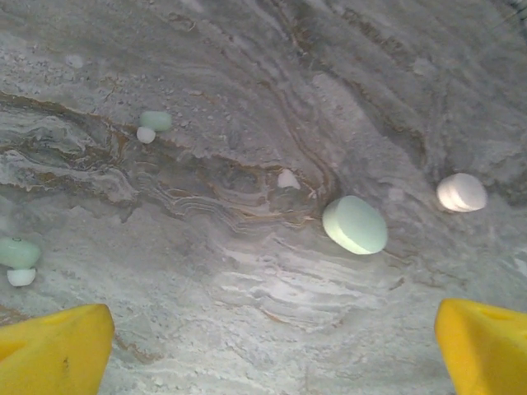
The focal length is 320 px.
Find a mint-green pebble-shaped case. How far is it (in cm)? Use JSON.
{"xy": [355, 225], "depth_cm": 26.8}
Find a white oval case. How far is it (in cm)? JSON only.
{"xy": [461, 192], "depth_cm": 35.2}
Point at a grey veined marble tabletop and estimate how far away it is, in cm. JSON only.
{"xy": [247, 321], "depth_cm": 23.2}
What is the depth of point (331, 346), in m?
0.26
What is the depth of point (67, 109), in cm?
21.1
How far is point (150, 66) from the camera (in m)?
0.25
